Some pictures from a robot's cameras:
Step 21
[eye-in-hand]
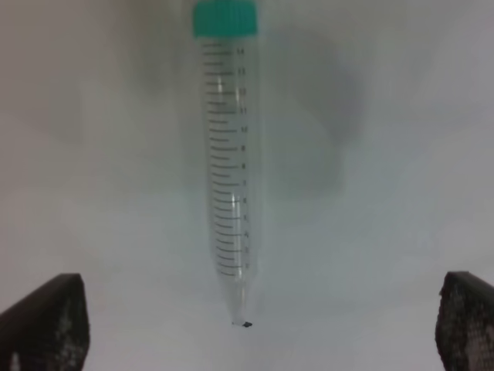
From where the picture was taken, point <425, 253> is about 7.9 inches away.
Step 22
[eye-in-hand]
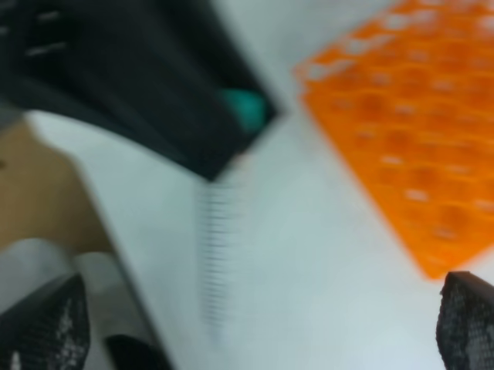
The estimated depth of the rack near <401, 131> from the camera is 14.4 inches.
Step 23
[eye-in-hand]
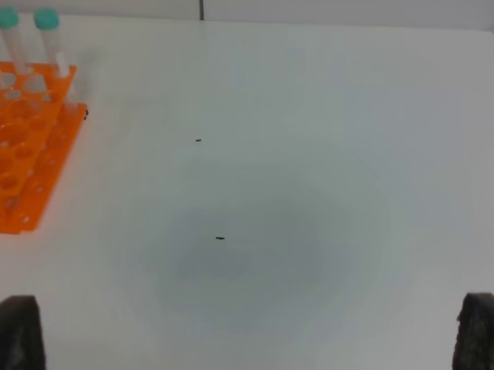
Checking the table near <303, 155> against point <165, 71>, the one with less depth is the table near <303, 155>.
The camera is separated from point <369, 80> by 24.5 inches.
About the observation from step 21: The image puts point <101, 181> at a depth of 7.5 inches.
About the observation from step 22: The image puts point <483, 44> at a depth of 14.4 inches.
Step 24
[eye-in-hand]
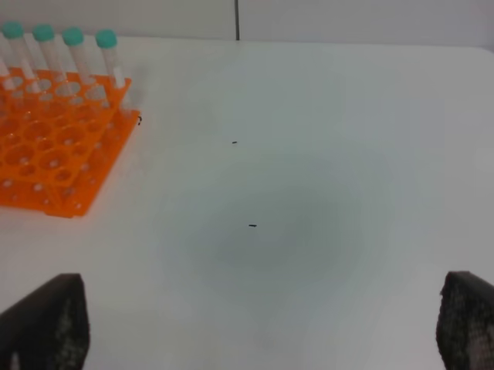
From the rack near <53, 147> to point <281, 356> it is 11.6 inches.
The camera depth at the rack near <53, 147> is 18.5 inches.
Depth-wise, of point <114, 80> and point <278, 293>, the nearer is point <278, 293>.
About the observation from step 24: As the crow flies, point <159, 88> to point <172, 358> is 14.3 inches.
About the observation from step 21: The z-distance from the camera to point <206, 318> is 8.1 inches.
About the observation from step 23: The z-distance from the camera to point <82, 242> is 18.3 inches.
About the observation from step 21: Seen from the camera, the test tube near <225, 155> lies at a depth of 7.4 inches.
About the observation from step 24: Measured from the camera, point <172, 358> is 15.1 inches away.
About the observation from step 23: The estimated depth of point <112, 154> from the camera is 21.1 inches.
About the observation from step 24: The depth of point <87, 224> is 18.7 inches.
